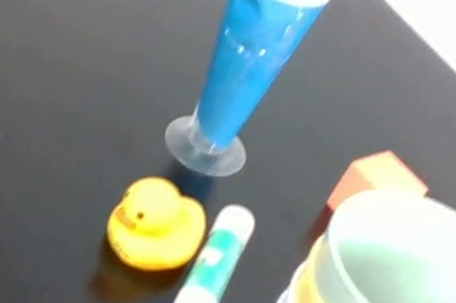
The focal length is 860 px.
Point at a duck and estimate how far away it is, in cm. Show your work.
Position in the image: (156, 226)
Opposite edges: (120, 203), (193, 253)
Apparent size = √((193 − 120)² + (253 − 203)²) = 88 px
Actual size ≈ 4.6 cm
Depth = focal length × actual size / apparent size = 860 × 4.6 / 88 = 45.0 cm
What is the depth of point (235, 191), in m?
0.507
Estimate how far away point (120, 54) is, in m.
0.562
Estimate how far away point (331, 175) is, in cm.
55.2
